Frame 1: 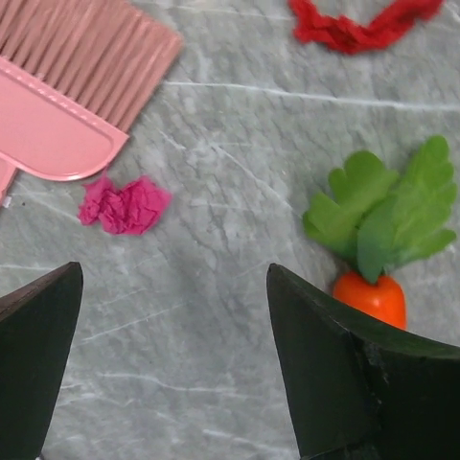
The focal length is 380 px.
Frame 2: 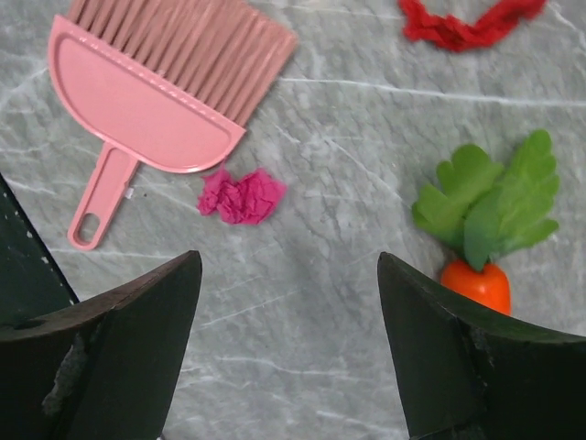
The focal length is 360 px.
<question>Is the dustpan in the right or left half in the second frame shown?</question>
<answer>left</answer>
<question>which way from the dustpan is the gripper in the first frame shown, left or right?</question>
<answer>right</answer>
